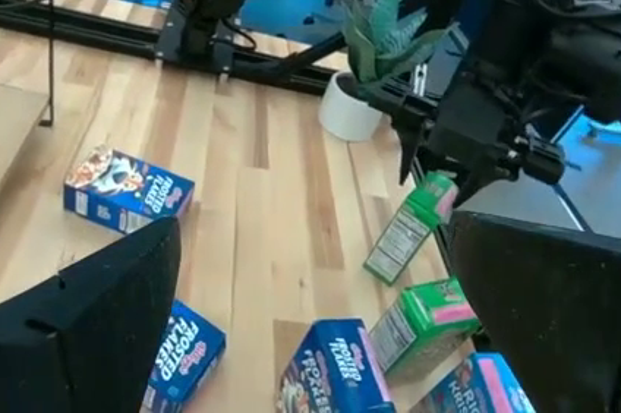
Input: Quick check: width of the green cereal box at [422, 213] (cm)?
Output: 4 cm
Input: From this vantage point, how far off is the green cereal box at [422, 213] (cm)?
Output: 50 cm
